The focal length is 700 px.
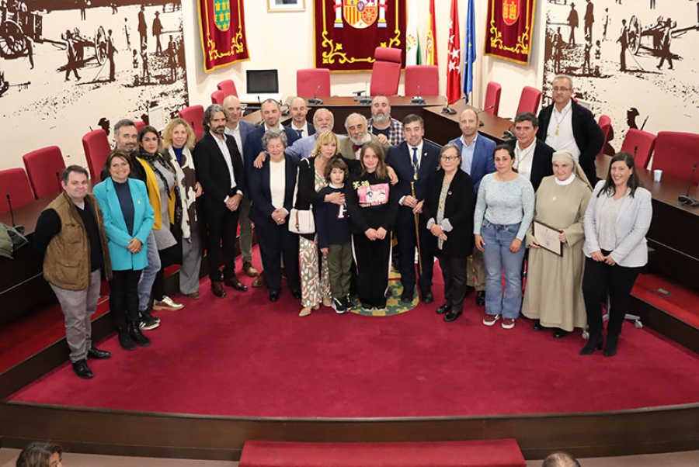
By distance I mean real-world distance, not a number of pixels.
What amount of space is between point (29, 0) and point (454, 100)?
22.7ft

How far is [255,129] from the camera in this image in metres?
5.76

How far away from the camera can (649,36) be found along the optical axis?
7.71 m

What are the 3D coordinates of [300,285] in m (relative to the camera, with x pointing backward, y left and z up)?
(-5.64, 0.40, -0.42)

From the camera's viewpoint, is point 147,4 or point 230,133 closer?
point 230,133

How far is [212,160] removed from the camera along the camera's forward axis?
209 inches

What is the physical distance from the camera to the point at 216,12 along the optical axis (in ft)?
34.4

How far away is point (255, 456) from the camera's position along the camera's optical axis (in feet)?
12.9

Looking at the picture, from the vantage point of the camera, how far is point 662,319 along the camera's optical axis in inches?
193

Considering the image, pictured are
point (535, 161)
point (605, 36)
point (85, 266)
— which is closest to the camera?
point (85, 266)

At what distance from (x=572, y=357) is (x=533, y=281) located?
592 millimetres

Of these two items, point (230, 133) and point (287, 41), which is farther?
point (287, 41)

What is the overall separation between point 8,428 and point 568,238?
3.69 metres

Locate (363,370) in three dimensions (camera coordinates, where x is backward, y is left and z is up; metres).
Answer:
(-4.59, -0.09, -0.90)

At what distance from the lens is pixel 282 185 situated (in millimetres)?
5273

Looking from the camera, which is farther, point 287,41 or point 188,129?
point 287,41

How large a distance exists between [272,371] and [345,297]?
1.03 metres

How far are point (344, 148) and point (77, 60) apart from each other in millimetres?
3862

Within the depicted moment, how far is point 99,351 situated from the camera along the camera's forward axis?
4.73 meters

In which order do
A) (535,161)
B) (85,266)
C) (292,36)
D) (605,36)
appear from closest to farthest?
(85,266) → (535,161) → (605,36) → (292,36)

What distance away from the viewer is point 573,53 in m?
9.03

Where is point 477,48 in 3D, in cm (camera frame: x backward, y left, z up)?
(-1188, -217, 315)

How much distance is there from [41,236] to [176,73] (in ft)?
19.5
